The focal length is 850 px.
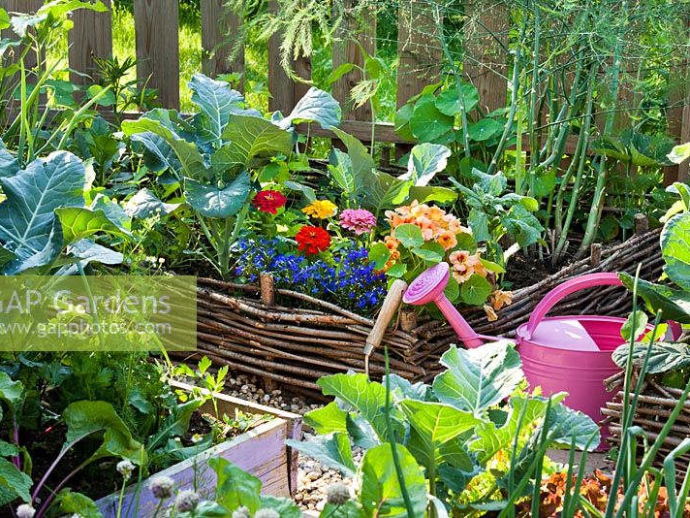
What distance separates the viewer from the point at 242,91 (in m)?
4.09

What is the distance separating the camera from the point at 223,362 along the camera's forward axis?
8.64 ft

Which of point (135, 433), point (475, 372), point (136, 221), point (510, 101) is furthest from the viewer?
point (510, 101)

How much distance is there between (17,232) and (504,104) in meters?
2.43

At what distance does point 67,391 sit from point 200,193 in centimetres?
115

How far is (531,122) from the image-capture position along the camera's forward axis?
290 centimetres

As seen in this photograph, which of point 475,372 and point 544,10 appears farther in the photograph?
point 544,10

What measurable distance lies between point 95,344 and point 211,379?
11.4 inches

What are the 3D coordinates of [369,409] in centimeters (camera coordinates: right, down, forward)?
(3, 20, 112)

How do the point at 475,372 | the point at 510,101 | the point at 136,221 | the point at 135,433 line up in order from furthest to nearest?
the point at 510,101 → the point at 136,221 → the point at 135,433 → the point at 475,372

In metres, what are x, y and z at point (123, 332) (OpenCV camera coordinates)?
(-0.39, 0.13, 1.49)

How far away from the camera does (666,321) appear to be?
2.13 metres

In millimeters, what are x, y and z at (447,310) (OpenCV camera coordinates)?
(257, 130, 2125)

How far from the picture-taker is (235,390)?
2.57m

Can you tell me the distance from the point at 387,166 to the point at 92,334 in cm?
232

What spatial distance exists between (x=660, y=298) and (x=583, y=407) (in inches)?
20.1

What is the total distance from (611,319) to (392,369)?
2.02ft

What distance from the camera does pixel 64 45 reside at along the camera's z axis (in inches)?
126

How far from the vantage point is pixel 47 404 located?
1.57m

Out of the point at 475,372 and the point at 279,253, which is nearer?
the point at 475,372

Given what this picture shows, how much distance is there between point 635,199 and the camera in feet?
10.5

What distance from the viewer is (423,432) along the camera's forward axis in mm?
1004
